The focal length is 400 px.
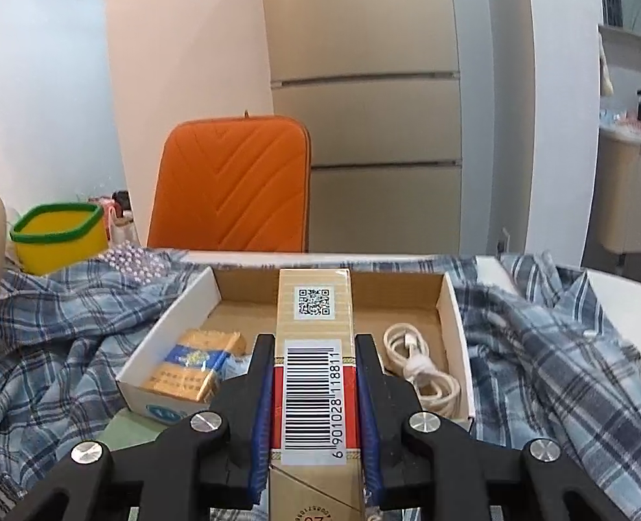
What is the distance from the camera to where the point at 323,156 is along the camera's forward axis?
1.09m

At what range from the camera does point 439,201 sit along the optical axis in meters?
1.09

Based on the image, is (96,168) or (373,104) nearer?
(373,104)

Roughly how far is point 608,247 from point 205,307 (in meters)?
1.38

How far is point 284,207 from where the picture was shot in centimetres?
55.3

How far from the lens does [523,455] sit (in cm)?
6.7

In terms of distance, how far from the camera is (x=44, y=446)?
0.711 feet

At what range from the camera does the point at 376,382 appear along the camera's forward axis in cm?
9.7

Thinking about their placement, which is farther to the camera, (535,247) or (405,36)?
(535,247)

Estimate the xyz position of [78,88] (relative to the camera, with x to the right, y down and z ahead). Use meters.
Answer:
(-2.013, -1.408, 2.632)

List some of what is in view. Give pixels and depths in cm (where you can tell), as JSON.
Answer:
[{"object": "yellow-blue pack", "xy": [192, 370], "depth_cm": 29.0}, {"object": "white table", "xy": [639, 305], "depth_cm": 33.9}, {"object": "open cardboard box", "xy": [454, 318], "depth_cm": 30.1}, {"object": "white cable", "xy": [422, 370]}]

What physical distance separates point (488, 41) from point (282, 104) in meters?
0.92

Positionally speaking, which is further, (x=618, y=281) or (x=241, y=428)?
(x=618, y=281)

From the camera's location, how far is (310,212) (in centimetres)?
116.4

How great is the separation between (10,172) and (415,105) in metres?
2.78

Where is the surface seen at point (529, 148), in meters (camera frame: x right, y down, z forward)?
(0.654, -0.341, 1.084)

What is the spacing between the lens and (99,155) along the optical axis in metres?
3.01

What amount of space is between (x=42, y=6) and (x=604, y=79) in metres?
3.53
